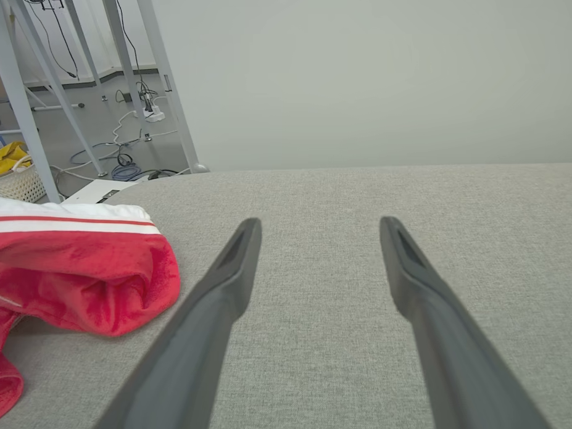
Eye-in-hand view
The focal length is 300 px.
whats closer to the camera the garment near (56, 279) or the surface at (350, 67)
1: the garment near (56, 279)
2: the surface at (350, 67)
1: the garment near (56, 279)
how much deeper in the frame is the surface at (374, 73) than the surface at (279, 352)
1: 20.7 in
2: 13.2 in
3: 8.4 in
4: 5.4 in
2: 13.2 in
Estimate, in the real 3D scene, the distance from the garment near (56, 279) to the surface at (98, 232).
1: 1.9 in
2: 1.0 in
1: 1.9 in
Is the surface at (239, 289) less than 1.6 in from the camera?
1: No
2: Yes
1: No
what is distance of the surface at (571, 347) to the camera
1: 3.7 in
2: 0.9 in
3: 1.8 in
4: 7.8 in
4: 7.8 in
